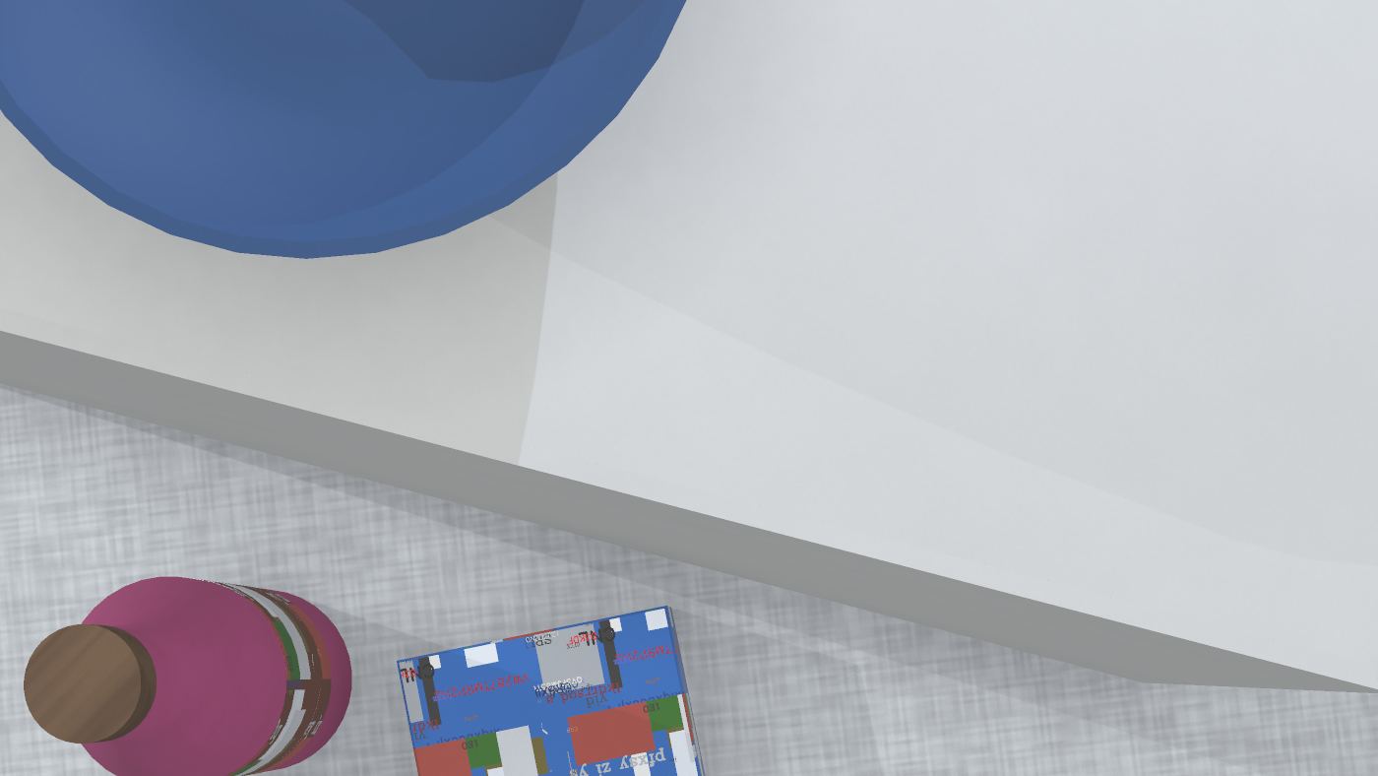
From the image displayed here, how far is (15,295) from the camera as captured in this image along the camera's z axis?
1.767 ft

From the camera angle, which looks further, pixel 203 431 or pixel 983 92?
pixel 203 431

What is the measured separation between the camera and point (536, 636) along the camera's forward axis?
92.6 cm

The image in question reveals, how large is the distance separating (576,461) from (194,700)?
287 millimetres

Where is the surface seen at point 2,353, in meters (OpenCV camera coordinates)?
(-0.157, -0.008, 0.660)

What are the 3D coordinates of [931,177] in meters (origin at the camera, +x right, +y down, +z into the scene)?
(0.045, -0.039, 0.532)

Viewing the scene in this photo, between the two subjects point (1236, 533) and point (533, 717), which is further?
point (533, 717)

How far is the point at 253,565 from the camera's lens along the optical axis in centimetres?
96.3

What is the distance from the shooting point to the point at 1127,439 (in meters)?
0.526

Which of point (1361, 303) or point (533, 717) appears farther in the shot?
point (533, 717)

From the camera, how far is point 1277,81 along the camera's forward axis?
0.531m

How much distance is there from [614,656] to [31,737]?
0.201 m

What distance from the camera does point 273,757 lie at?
87.8 cm

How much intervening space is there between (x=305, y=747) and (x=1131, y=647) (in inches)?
14.27

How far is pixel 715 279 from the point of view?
0.532m

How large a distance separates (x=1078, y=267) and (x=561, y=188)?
0.096m

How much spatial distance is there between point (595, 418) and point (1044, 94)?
10.2cm

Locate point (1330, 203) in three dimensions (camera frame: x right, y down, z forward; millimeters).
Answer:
(117, -34, 528)

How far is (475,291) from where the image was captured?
21.04 inches

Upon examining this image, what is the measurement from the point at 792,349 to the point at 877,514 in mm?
34

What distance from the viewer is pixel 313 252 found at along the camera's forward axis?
50.8cm
